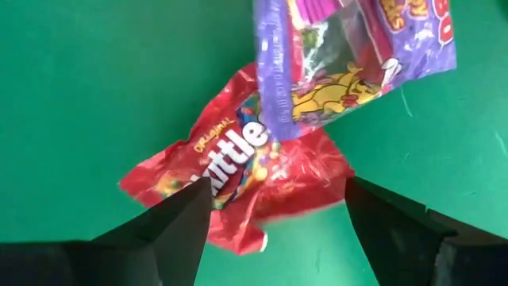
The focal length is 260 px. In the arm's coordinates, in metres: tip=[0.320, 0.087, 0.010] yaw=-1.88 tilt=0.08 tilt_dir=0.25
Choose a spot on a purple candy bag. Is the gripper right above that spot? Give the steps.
Purple candy bag: pixel (348, 55)
Where the gripper would land: (283, 185)
Offset right in the image ≈ 0.023 m
Offset up in the image ≈ 0.053 m
Image right, in the arm's axes = (cos(yaw), sin(yaw)) = (cos(-1.88), sin(-1.88)) = (-0.304, -0.953)
Image up, in the arm's axes = (-sin(yaw), cos(yaw)) = (0.953, -0.304)
Move = offset right × image right + offset up × image up = 0.023 × (-0.304, -0.953) + 0.053 × (0.953, -0.304) = (0.044, -0.038) m
Goal = tip + move = (0.320, 0.087) + (0.044, -0.038) = (0.364, 0.049) m
Distance to move = √(0.044² + (-0.038)²) = 0.058 m
Lined up (within 0.02 m)? 0.058 ≥ 0.02, so no
